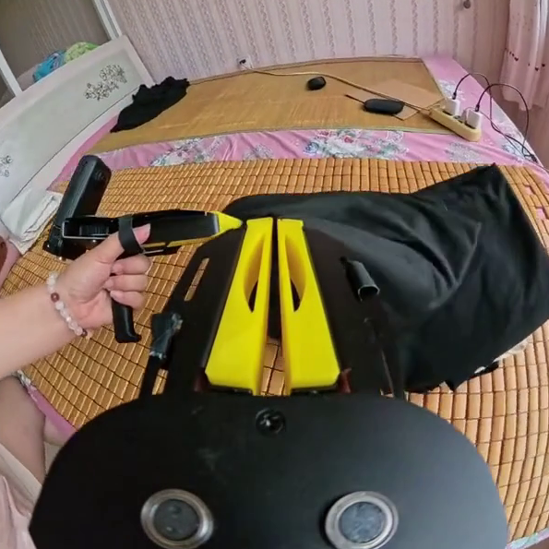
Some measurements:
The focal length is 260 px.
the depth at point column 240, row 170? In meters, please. Roughly 0.63 meters
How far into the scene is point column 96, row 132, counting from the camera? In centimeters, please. Roughly 107 centimeters
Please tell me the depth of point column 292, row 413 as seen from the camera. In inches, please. Roughly 2 inches
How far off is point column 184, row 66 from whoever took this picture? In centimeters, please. Roughly 121 centimeters
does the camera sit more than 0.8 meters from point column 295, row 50 Yes
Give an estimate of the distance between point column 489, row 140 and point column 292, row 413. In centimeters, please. Roughly 81 centimeters
